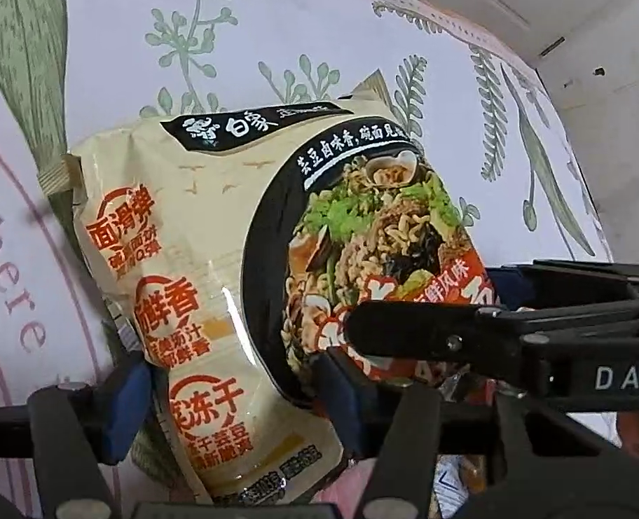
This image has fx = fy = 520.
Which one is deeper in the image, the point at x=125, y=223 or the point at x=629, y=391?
It's the point at x=125, y=223.
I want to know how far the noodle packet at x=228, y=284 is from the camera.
The depth is 14.7 cm.
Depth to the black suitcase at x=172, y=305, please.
I can't spot any black suitcase.
